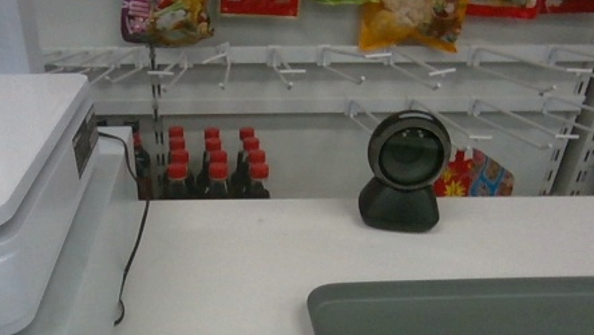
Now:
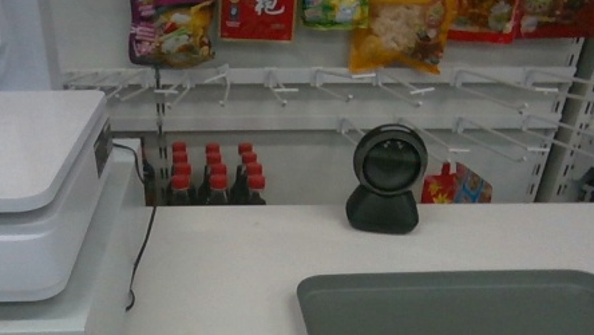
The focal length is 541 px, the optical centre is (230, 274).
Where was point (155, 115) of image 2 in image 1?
[151, 98]
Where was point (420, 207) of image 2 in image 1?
[440, 201]
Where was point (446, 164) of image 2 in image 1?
[461, 150]
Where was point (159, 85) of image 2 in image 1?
[154, 65]
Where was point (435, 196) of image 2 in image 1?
[448, 183]
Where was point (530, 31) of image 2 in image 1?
[556, 5]
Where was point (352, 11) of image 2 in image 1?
out of view
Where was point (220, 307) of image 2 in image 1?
[220, 320]
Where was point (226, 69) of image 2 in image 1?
[227, 47]
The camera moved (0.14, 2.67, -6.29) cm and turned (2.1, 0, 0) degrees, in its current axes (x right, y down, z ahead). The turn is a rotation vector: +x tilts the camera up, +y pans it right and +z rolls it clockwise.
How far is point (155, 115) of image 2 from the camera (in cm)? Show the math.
Same point in image 1: (151, 98)
Lens distortion: small
With the camera's turn undone = (151, 98) rotated by (-2.1, 0, 0) degrees = (152, 120)
Parallax in y = 120 - 115 = 5 px, too small to triangulate
Estimated depth ~ 113.6 cm
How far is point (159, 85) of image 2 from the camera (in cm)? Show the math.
Same point in image 1: (154, 65)
Lens distortion: small
With the camera's turn undone = (154, 65) rotated by (-2.1, 0, 0) degrees = (155, 87)
Parallax in x = 155 - 159 = -4 px, too small to triangulate
Estimated depth ~ 109.4 cm
